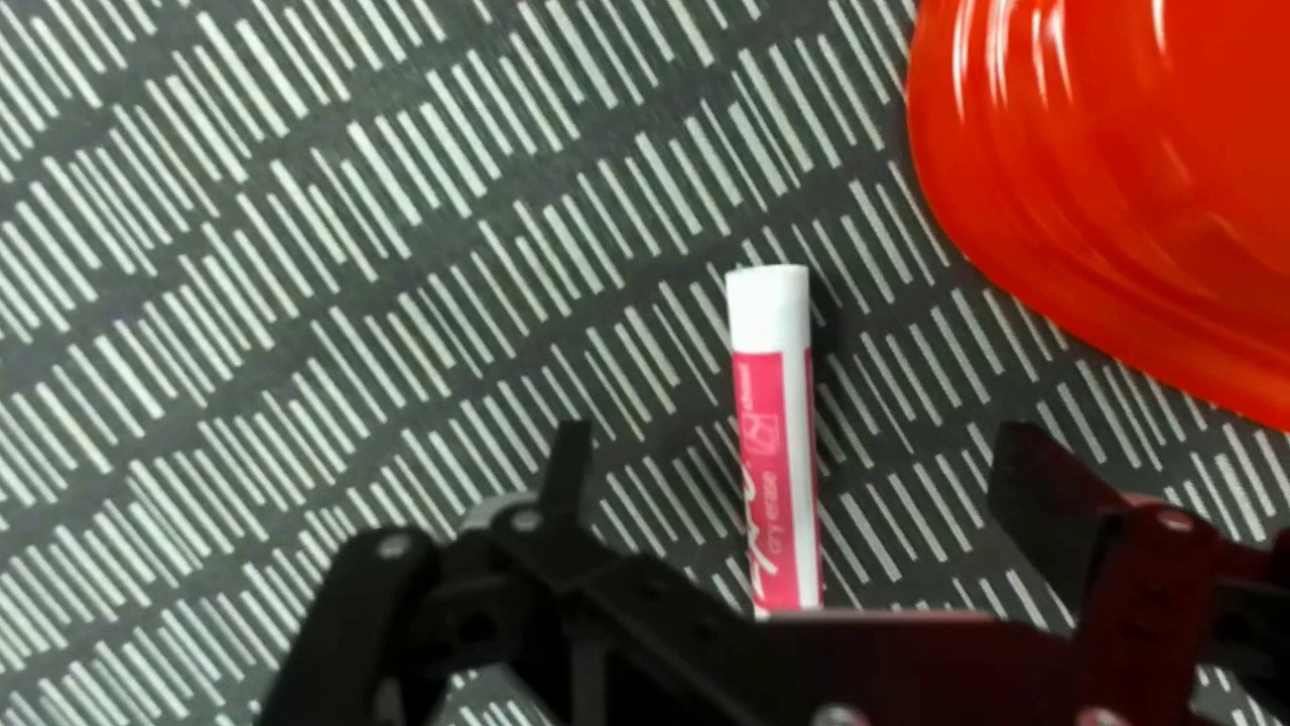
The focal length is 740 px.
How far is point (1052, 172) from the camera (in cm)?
15.6
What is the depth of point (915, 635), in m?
0.093
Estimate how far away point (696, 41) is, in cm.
16.4
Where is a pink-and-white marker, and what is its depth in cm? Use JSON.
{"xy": [768, 290], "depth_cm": 16.2}
